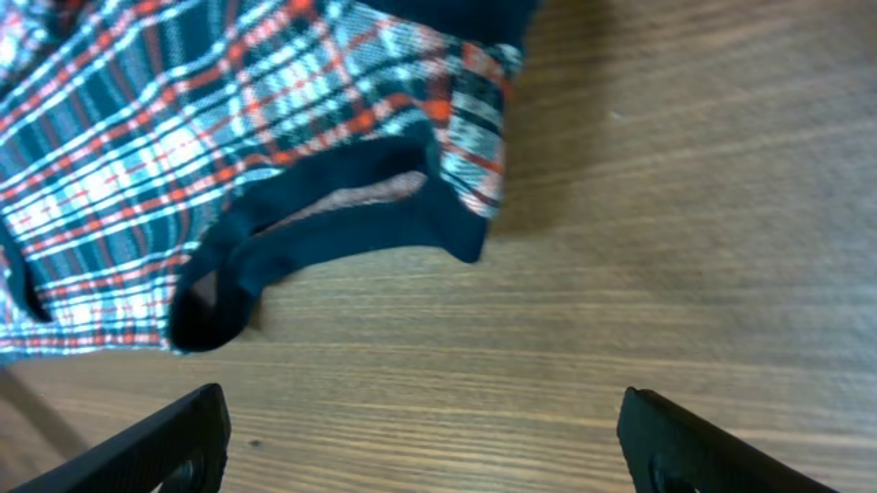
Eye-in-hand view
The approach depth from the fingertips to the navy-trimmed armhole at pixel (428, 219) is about 0.073 meters.
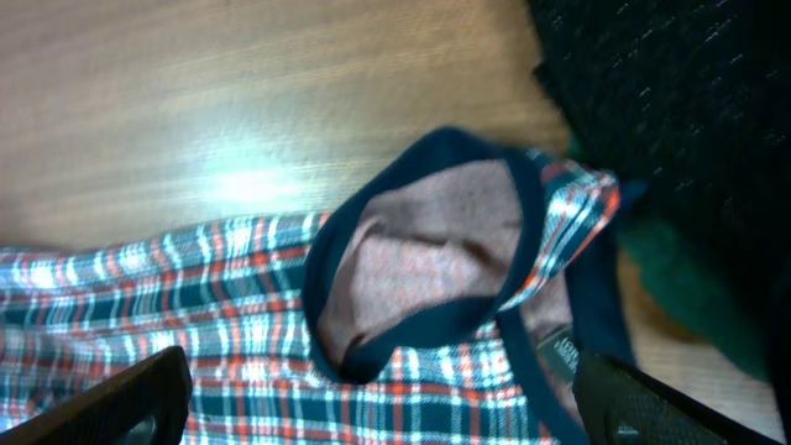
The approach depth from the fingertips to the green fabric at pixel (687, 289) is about 0.099 meters.
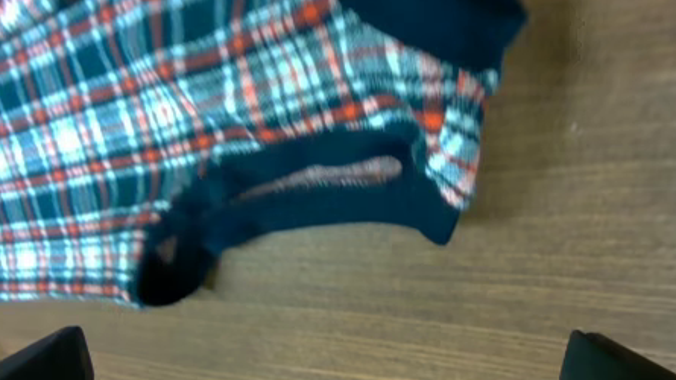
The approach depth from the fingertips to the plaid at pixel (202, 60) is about 0.141 meters.
